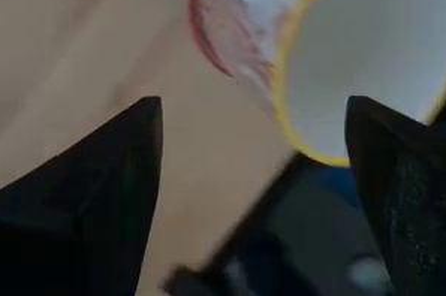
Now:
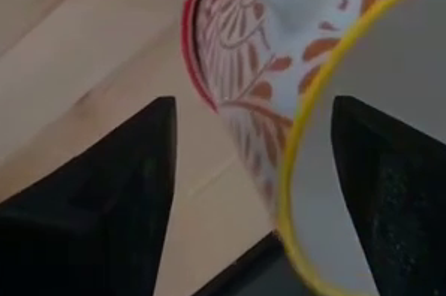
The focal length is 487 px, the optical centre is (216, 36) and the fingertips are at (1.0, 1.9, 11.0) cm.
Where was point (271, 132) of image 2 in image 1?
[268, 71]
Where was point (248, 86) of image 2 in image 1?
[245, 47]
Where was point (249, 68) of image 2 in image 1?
[242, 35]
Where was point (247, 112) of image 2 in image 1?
[249, 66]
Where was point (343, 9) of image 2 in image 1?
out of view
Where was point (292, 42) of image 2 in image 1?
[264, 20]
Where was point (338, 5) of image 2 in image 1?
out of view
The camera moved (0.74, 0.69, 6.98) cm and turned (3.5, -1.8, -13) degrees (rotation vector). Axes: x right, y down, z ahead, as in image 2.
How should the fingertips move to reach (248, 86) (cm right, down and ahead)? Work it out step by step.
Same point in image 1: (245, 47)
Lens distortion: small
With the camera's turn undone = (245, 47) rotated by (-3.5, 1.8, 13) degrees = (254, 85)
Parallax in x = 254 - 248 = 6 px, too small to triangulate
Depth ~ 11.5 cm
Right of the camera = (x - centre x) * depth / focal length = (248 - 216) * 11.5 / 487 = 0.8 cm
Down from the camera = (y - centre y) * depth / focal length = (86 - 36) * 11.5 / 487 = 1.2 cm
Offset = (right, down, depth) - fingertips = (0.8, 1.2, 11.5) - (1.0, 1.9, 11.0) = (-0.2, -0.7, 0.5) cm
Between the fingers? maybe
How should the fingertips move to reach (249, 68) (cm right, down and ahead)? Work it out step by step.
Same point in image 1: (242, 35)
Lens distortion: small
With the camera's turn undone = (242, 35) rotated by (-3.5, 1.8, 13) degrees = (254, 72)
Parallax in x = 254 - 249 = 5 px, too small to triangulate
Depth ~ 11.8 cm
Right of the camera = (x - centre x) * depth / focal length = (249 - 216) * 11.8 / 487 = 0.8 cm
Down from the camera = (y - centre y) * depth / focal length = (68 - 36) * 11.8 / 487 = 0.8 cm
Offset = (right, down, depth) - fingertips = (0.8, 0.8, 11.8) - (1.0, 1.9, 11.0) = (-0.2, -1.1, 0.8) cm
Between the fingers? maybe
